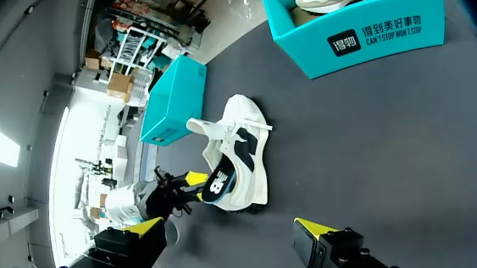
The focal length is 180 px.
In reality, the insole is 47 millimetres wide.
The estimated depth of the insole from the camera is 335 millimetres.
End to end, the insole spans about 91 millimetres.
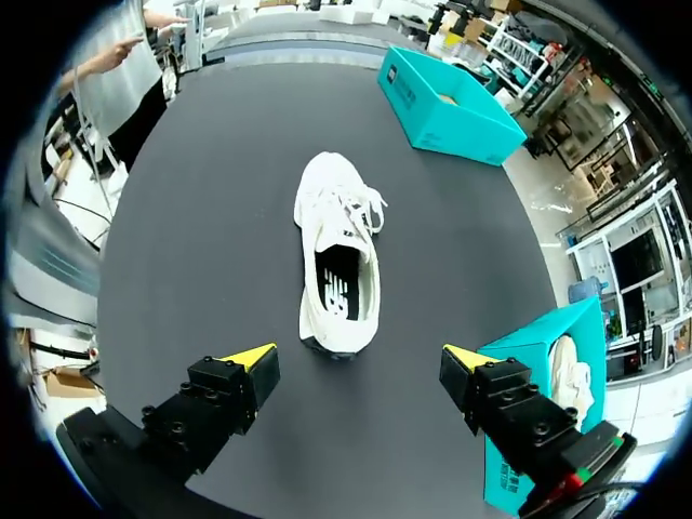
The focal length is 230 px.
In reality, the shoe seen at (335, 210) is 76 millimetres wide.
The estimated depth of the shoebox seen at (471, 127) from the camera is 381 millimetres.
